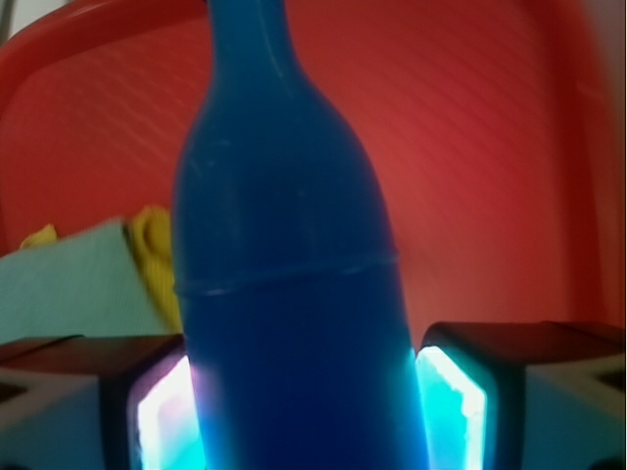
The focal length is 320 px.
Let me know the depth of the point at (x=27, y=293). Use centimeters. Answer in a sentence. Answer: The photo places the point at (x=27, y=293) at a depth of 14.3 centimetres.
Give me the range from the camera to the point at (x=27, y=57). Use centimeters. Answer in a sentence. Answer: From where the picture was taken, the point at (x=27, y=57) is about 14.8 centimetres away.
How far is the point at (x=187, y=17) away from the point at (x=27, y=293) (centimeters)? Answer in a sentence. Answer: The vector from the point at (x=187, y=17) to the point at (x=27, y=293) has a length of 15.0 centimetres.
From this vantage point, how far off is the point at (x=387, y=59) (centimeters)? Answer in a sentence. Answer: By my estimate, the point at (x=387, y=59) is 13.9 centimetres from the camera.
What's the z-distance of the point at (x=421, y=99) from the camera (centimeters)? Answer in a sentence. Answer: The point at (x=421, y=99) lies at roughly 13.9 centimetres from the camera.
